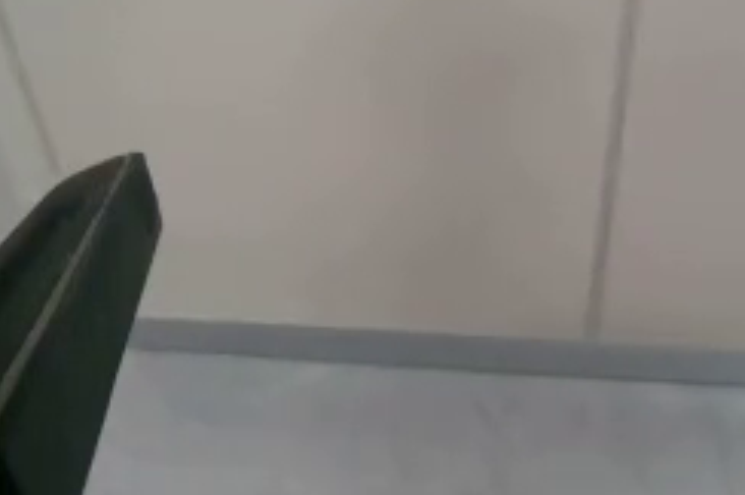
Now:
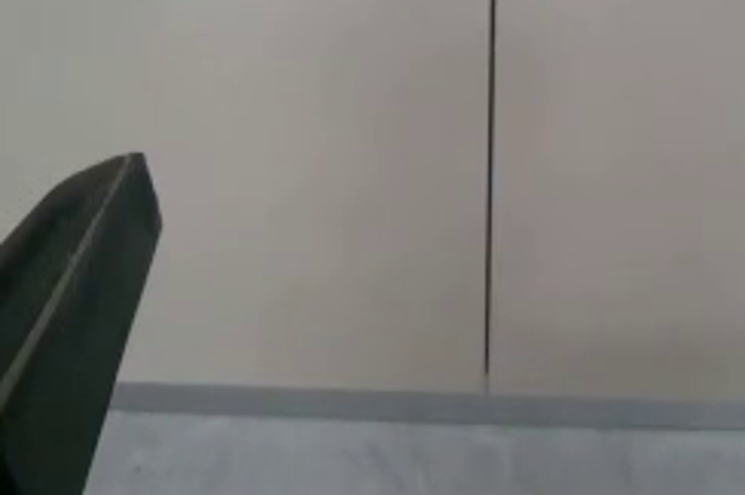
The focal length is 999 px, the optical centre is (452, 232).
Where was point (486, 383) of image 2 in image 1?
[587, 329]
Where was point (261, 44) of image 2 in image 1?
out of view
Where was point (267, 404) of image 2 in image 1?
[368, 354]
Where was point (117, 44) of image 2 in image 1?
out of view
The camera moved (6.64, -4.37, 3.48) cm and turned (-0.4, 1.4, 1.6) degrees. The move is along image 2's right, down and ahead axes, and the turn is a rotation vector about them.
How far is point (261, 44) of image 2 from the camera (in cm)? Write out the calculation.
Same point in image 1: out of view, so can't triangulate
Estimated depth ≈ 56.4 cm
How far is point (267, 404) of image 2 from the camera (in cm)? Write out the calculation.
Same point in image 1: (368, 354)
Lens distortion: small
Without the rotation = (368, 354) rotated by (0.4, -1.4, -1.6) degrees = (347, 350)
Shift in x = 347 − 267 = 80 px
Pixels from centre = 347 − 452 = -105 px
Depth = (focal length × move right − pixels from centre × move ahead) / shift = (999 × 6.64 − (-105) × 3.48) / 80 = (6633.36 − (-365.4)) / 80 = 6998.76 / 80 = 87.5 cm
